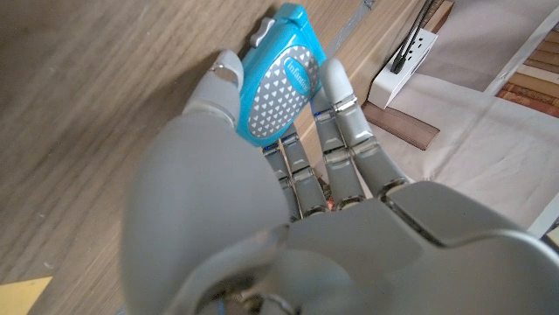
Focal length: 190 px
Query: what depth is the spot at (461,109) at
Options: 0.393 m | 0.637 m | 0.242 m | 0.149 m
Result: 0.393 m
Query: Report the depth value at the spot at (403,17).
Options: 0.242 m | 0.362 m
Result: 0.242 m
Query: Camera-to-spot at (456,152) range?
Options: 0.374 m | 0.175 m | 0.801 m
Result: 0.374 m
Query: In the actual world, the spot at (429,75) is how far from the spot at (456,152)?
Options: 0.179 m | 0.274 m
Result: 0.179 m
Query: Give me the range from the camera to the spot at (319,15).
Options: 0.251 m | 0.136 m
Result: 0.136 m
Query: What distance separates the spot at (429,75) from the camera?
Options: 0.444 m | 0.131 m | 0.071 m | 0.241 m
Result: 0.444 m
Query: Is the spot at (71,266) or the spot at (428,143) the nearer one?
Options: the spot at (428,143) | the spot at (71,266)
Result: the spot at (71,266)
